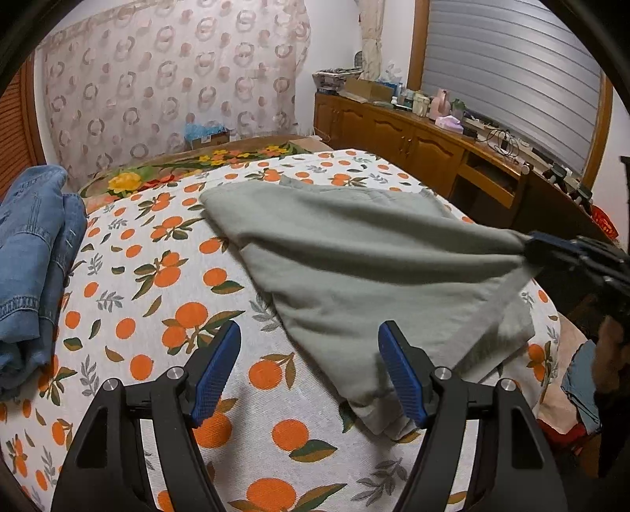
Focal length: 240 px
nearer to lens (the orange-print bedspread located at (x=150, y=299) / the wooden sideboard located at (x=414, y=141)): orange-print bedspread
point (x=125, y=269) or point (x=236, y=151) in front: point (x=125, y=269)
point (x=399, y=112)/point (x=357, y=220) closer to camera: point (x=357, y=220)
